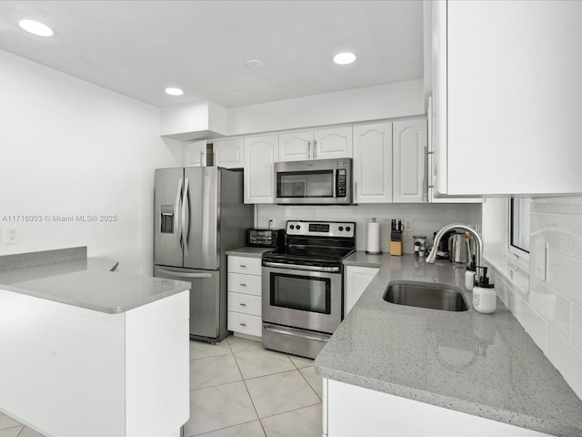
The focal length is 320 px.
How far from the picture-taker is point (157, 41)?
2043 mm

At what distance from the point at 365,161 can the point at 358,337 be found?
2128mm

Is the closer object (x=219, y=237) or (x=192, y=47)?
(x=192, y=47)

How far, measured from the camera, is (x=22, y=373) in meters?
1.76

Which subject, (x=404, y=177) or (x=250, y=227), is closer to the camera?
(x=404, y=177)

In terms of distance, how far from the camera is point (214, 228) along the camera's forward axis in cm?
303

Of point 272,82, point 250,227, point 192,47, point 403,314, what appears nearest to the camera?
point 403,314

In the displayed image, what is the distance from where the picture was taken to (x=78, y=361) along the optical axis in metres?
1.54

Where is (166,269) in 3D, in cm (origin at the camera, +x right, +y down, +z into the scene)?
(-125, 52, 321)

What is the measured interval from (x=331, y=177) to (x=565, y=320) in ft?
7.41

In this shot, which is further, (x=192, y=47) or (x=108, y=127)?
(x=108, y=127)

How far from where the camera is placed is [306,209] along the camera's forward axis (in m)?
3.46

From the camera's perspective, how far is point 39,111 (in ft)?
7.66

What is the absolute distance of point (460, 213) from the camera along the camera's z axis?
289 centimetres

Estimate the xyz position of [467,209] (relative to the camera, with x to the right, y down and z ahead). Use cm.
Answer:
(153, -7, 276)

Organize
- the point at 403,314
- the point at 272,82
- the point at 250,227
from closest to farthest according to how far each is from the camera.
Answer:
1. the point at 403,314
2. the point at 272,82
3. the point at 250,227

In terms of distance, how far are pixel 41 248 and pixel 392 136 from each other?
9.63 feet

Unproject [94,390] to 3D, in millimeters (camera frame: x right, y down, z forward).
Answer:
(-920, 801, 1490)

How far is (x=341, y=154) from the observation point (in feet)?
9.84

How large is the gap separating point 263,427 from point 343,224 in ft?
6.28

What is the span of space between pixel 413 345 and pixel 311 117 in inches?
96.1

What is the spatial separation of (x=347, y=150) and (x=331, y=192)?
429 mm

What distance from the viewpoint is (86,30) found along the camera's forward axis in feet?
6.29
